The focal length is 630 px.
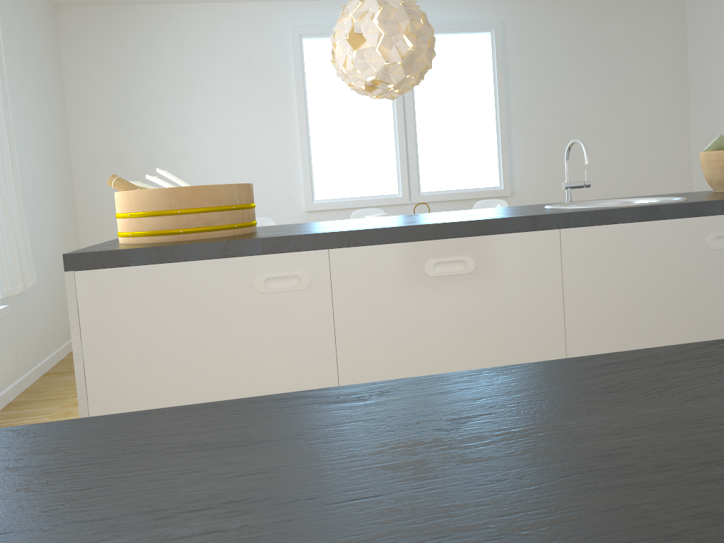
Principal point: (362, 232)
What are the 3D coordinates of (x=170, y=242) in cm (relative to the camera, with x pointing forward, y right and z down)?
(157, -48, 3)

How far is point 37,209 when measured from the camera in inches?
167

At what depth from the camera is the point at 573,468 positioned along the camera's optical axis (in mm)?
202

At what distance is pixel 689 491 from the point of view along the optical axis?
0.18m

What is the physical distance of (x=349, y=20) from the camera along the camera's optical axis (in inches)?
140

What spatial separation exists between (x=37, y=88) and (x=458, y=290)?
4031mm

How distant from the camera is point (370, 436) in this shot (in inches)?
9.4

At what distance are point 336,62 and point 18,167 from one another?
2.01 m

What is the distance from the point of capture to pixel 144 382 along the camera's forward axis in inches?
57.3

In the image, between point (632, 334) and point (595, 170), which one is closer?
point (632, 334)

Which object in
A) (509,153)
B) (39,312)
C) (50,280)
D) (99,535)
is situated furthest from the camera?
(509,153)

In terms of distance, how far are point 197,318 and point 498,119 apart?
469 cm

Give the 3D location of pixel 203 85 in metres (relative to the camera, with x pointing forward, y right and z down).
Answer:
(5.28, -1.34, -1.23)

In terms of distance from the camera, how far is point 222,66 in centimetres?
530

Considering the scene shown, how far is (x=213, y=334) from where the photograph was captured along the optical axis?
147 centimetres

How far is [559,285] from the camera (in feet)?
5.30

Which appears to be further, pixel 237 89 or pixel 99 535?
pixel 237 89

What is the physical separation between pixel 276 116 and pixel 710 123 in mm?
3979

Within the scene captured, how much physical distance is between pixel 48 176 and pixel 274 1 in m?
2.32

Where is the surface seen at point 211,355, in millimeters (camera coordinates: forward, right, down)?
(1476, -354, 291)

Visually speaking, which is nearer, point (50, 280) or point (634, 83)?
point (50, 280)

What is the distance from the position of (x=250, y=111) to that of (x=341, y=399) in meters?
5.27

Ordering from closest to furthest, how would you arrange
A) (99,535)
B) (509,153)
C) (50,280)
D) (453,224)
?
(99,535), (453,224), (50,280), (509,153)
